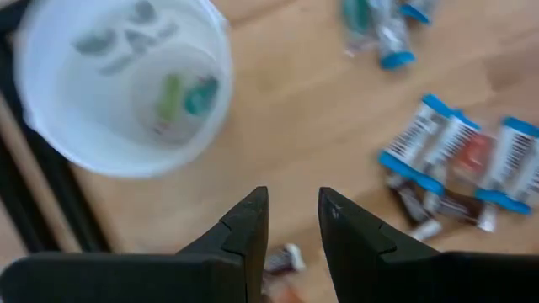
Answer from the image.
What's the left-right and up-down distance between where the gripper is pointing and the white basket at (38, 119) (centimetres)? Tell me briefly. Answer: About 18.1 centimetres to the left and 1.2 centimetres up.
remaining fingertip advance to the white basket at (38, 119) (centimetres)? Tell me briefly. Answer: Around 9.7 centimetres to go.
